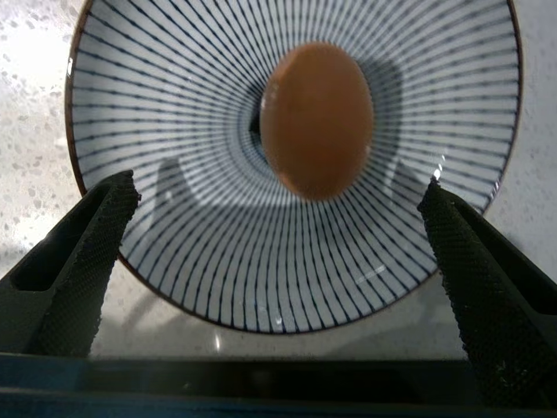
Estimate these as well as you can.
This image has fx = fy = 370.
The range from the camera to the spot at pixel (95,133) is 13.2 centimetres.
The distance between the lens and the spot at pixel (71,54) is 11.9 centimetres.
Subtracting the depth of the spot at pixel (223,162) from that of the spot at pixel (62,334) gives -9.0 centimetres.
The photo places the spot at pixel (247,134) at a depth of 16.4 centimetres.
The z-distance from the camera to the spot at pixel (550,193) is 21.8 centimetres.
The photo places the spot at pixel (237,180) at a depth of 16.8 centimetres.
